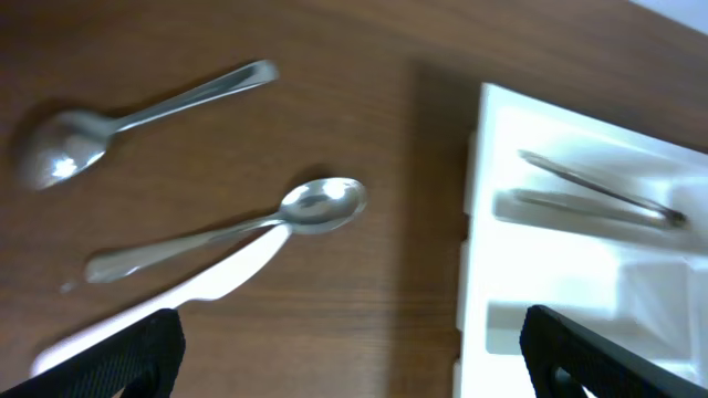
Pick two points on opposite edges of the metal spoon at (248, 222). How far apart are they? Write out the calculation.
Real size ≈ 19.9 cm
Opposite edges: (91, 259), (365, 195)
Apparent size = √((365 - 91)² + (259 - 195)²) = 281 px
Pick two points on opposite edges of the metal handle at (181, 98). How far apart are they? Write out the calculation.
Real size ≈ 12.1 cm
Opposite edges: (116, 120), (275, 67)
Apparent size = √((275 - 116)² + (120 - 67)²) = 168 px
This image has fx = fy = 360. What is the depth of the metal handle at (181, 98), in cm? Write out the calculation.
Depth = focal length × real size / apparent size = 360 × 12.1 / 168 = 25.9 cm
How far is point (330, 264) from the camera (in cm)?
28.6
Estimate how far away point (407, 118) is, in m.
0.328
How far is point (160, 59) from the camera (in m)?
0.265
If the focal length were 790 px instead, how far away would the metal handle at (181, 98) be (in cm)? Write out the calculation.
Depth = focal length × real size / apparent size = 790 × 12.1 / 168 = 56.9 cm
